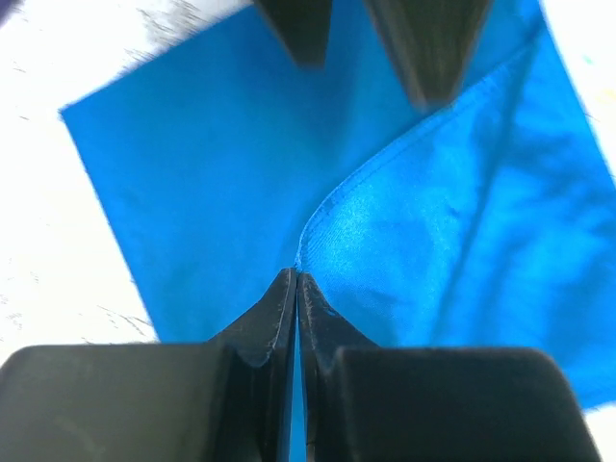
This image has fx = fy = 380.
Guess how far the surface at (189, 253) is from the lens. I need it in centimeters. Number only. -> 20.5
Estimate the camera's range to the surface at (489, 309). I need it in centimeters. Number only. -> 18.7
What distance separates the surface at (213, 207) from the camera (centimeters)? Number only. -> 20.1
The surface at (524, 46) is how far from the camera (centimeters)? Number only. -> 17.3
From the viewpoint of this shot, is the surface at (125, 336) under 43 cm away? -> Yes.
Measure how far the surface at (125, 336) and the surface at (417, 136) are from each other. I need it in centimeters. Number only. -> 19.5
